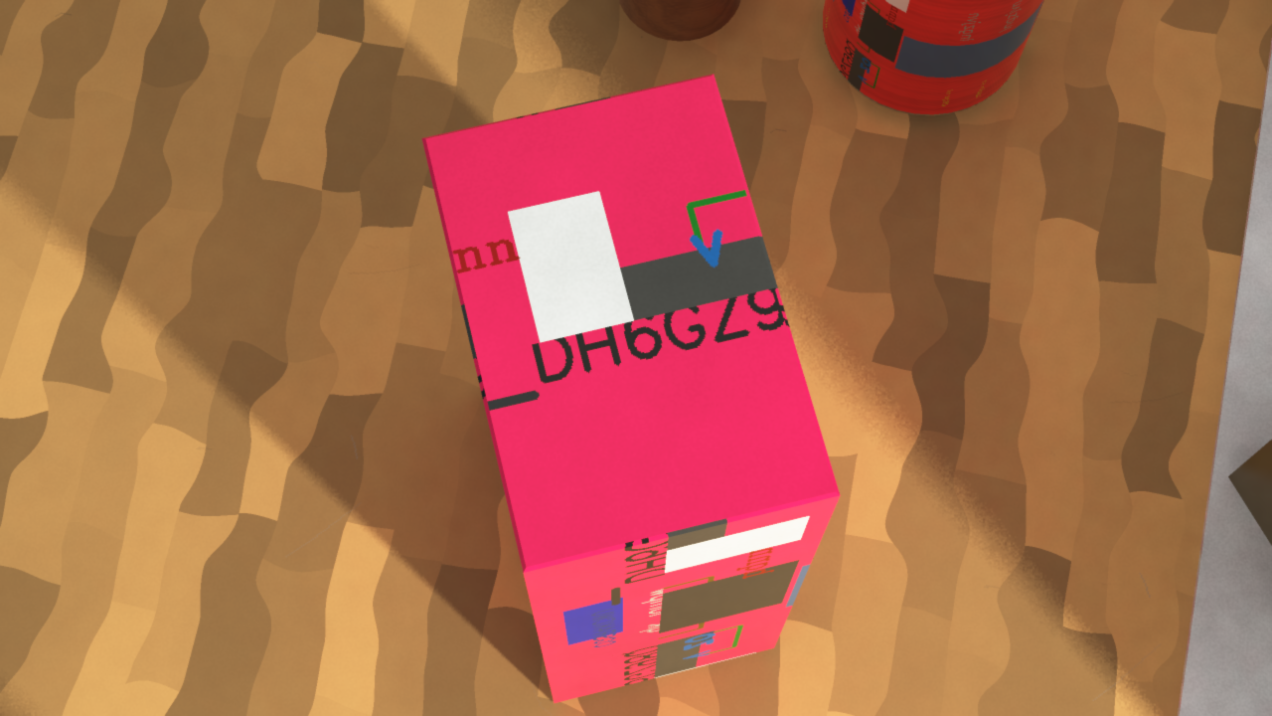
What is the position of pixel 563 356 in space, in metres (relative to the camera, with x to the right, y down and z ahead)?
(-0.015, 0.000, 0.364)

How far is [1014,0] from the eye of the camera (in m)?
0.506

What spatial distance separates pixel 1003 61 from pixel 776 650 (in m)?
0.194

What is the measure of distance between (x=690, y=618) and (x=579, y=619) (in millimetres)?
42

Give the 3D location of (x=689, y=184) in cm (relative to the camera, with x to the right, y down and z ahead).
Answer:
(1.1, -3.7, 37.7)

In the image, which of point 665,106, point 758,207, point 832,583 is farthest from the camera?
point 758,207

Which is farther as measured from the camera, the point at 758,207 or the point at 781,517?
the point at 758,207

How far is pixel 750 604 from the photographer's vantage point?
439 mm

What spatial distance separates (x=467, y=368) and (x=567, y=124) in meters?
0.171

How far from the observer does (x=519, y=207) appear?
1.231 ft

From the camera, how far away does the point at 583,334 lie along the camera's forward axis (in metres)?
0.365

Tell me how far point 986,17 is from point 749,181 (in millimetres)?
93

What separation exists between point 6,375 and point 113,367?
0.107 feet

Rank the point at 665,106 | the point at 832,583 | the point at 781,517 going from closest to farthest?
the point at 781,517, the point at 665,106, the point at 832,583

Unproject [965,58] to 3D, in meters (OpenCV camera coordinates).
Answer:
(0.099, -0.090, 0.532)

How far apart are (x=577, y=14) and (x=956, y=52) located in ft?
0.424

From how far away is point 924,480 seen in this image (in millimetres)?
529

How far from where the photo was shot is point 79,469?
52.8cm

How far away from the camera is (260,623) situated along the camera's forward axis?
0.513 meters

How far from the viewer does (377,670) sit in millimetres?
508

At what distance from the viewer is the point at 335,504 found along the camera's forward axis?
1.722ft

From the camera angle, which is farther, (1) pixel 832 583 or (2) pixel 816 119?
(2) pixel 816 119
